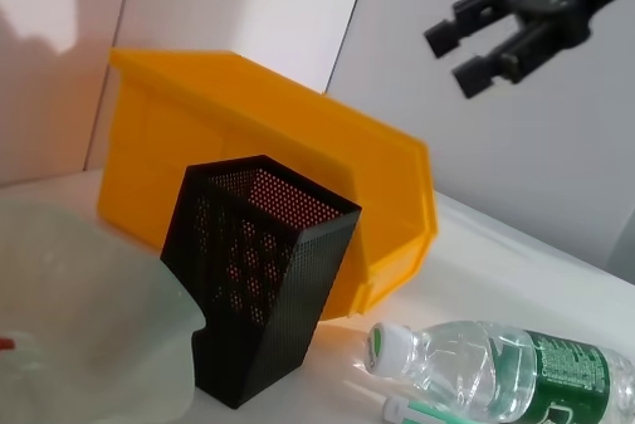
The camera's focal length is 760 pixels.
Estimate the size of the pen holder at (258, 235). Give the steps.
Actual size ≈ 13.0 cm
Edges: (197, 386), (283, 166)
Apparent size = √((283 - 197)² + (386 - 166)²) = 236 px
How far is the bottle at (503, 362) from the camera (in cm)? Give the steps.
Actual size ≈ 5.8 cm
Edges: (494, 422), (510, 327)
Apparent size = √((510 - 494)² + (422 - 327)²) = 96 px
Depth = focal length × actual size / apparent size = 760 × 5.8 / 96 = 45.9 cm
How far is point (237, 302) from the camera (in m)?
0.385
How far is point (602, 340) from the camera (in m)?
0.680
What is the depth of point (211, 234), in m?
0.382
